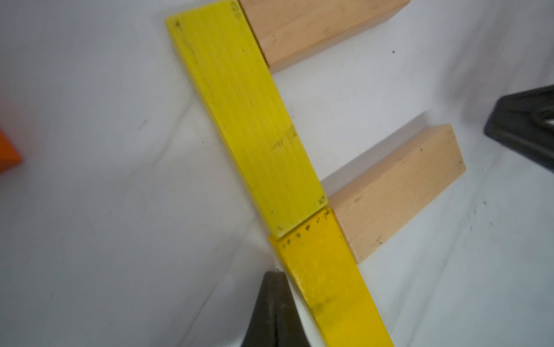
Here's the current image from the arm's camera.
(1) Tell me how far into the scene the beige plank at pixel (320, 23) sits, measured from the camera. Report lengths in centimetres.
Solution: ~8.6 cm.
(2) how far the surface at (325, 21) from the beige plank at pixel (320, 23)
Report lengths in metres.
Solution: ~0.003 m.
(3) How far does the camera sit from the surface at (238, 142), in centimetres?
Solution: ~7.7 cm.
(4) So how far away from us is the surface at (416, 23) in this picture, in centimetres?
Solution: ~11.9 cm.
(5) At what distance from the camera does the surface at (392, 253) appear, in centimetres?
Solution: ~11.8 cm.
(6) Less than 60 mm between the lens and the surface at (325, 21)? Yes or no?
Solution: No.
